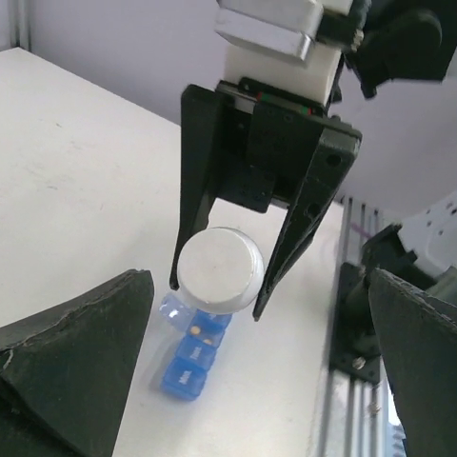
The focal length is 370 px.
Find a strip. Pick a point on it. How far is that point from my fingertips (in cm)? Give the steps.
Where the fingertips would meet: at (258, 277), depth ≈ 14.9 cm
Strip: at (187, 367), depth ≈ 36.8 cm
Forward = object depth - fingertip depth = 36.8 - 14.9 = 21.9 cm
Right of the fingertips ≈ -7.1 cm
Down from the fingertips ≈ 11.5 cm
Straight-line distance = sqrt(forward^2 + right^2 + down^2) = sqrt(21.9^2 + (-7.1)^2 + 11.5^2) = 25.7 cm
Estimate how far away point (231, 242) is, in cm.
19.5
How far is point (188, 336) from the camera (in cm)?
39.5
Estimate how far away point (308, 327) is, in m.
0.492
